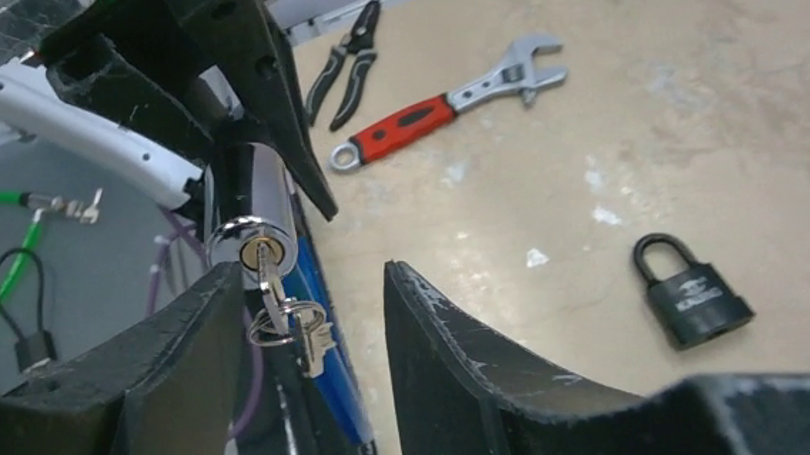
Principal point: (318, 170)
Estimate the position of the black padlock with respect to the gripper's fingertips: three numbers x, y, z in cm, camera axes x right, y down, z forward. (28.1, 6.9, 30.7)
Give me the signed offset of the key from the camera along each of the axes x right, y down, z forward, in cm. (-1.2, 2.9, 16.3)
